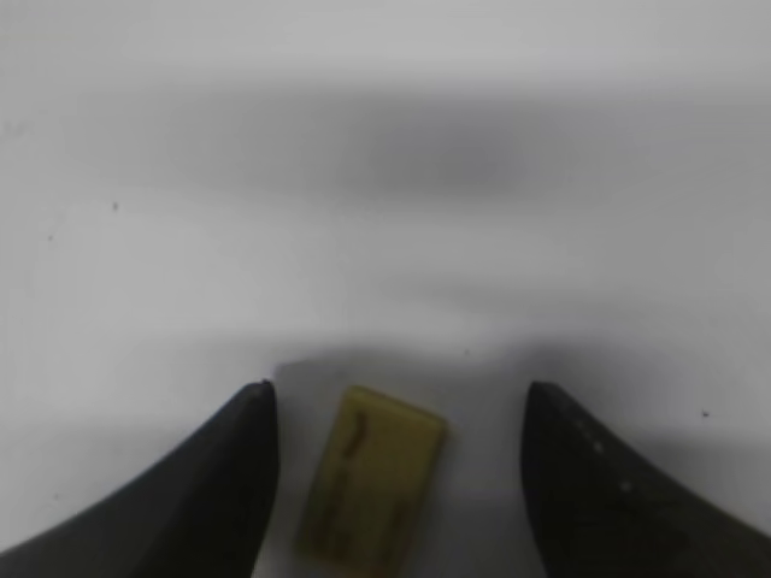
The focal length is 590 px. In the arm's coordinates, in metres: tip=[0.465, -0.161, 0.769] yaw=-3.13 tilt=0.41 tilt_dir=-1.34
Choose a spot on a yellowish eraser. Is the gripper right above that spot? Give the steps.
Yellowish eraser: pixel (371, 491)
Going straight down, the gripper lands at: (397, 421)
Error right in the image ≈ -0.005 m
Error up in the image ≈ -0.013 m
Image right, in the arm's axes = (cos(yaw), sin(yaw)) = (cos(-3.13), sin(-3.13)) = (-1.000, -0.012)
Image up, in the arm's axes = (-sin(yaw), cos(yaw)) = (0.012, -1.000)
Move = error right * image right + error up * image up = -0.005 * (-1.000, -0.012) + (-0.013) * (0.012, -1.000) = (0.005, 0.013) m
Goal = tip + move = (0.465, -0.161) + (0.005, 0.013) = (0.470, -0.148) m
Length of the move = sqrt(0.005^2 + 0.013^2) = 0.014 m
Lined up (within 0.02 m)? 0.014 < 0.02, so yes
